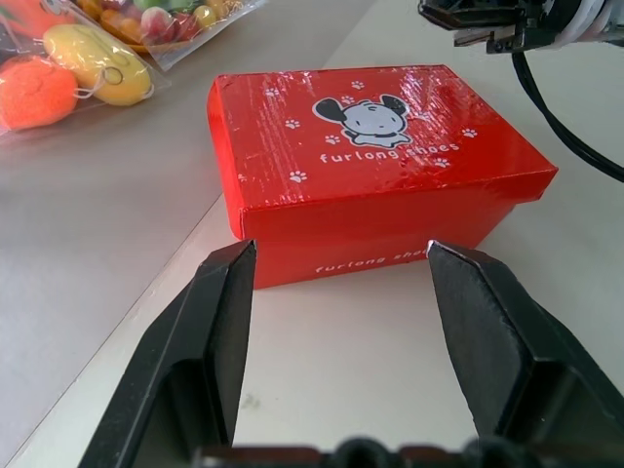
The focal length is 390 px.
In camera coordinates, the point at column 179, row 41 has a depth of 14 inches.
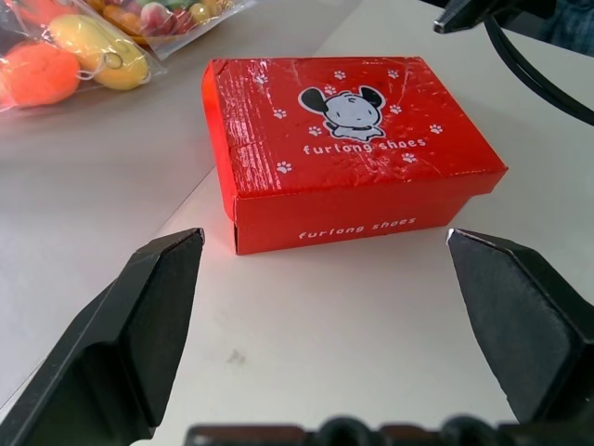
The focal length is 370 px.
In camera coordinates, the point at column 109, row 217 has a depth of 11 inches.
